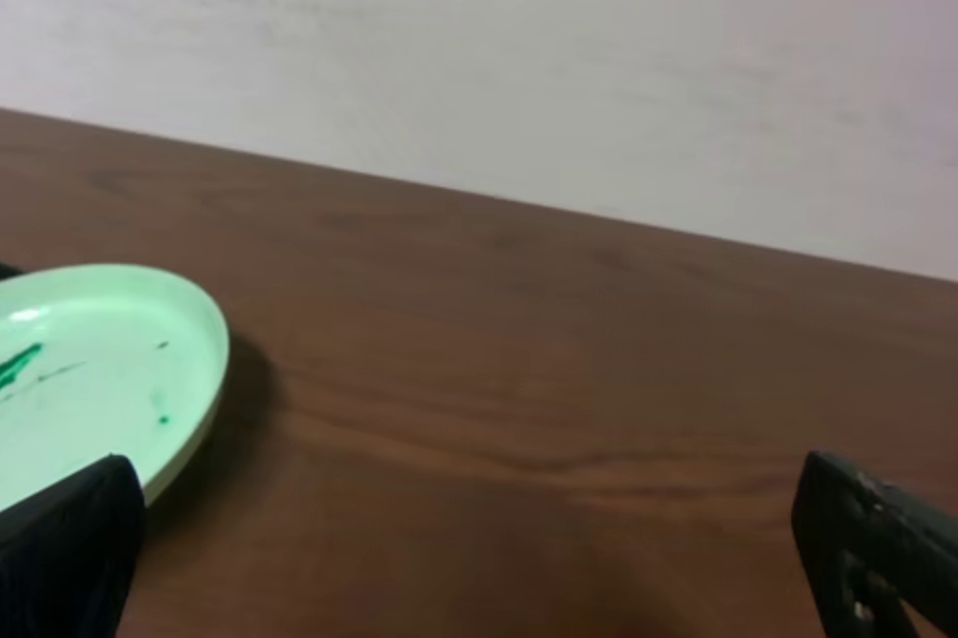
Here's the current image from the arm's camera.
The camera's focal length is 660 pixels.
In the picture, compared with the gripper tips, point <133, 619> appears lower.
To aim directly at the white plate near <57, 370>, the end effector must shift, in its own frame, down.
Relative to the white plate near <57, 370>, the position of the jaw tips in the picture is lower.
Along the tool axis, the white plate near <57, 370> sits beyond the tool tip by 185mm.
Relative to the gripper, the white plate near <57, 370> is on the left.
